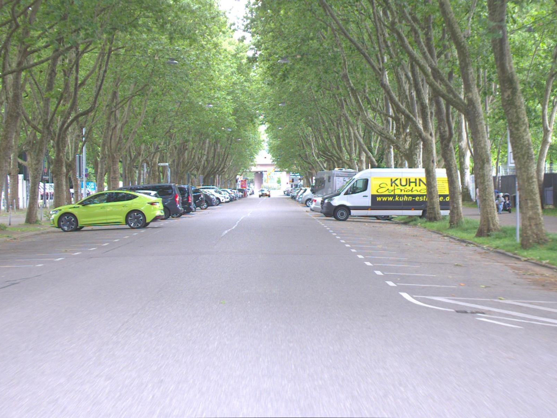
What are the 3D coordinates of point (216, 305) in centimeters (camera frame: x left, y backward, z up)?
(83, -1609, -129)

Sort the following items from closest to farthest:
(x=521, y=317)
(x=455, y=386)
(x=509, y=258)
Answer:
(x=455, y=386)
(x=521, y=317)
(x=509, y=258)

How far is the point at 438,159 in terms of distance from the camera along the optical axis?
178 ft

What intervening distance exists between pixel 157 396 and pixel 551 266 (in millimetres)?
20400

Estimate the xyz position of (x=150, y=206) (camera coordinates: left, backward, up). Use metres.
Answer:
(5.19, -48.43, 0.11)

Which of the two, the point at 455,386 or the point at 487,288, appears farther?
the point at 487,288

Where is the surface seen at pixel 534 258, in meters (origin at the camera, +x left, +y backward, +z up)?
(-6.54, -30.41, -1.25)

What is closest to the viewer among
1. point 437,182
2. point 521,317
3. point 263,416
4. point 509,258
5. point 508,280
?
point 263,416

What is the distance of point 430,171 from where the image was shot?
58.3 m

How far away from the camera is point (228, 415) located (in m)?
8.19

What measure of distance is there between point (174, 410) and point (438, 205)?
153ft

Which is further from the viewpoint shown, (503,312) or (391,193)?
(391,193)

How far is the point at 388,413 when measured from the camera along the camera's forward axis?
8292 millimetres

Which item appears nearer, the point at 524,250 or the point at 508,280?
the point at 508,280

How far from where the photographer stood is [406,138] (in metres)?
68.8

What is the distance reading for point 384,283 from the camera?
68.5 ft

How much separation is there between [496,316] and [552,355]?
3.89m

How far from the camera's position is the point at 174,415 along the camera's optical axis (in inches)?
319

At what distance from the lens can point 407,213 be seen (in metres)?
58.2

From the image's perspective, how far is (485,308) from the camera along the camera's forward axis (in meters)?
16.7

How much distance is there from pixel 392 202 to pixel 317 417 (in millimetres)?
50287

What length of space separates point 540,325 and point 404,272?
8.96 meters

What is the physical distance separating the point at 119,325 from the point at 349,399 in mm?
5150
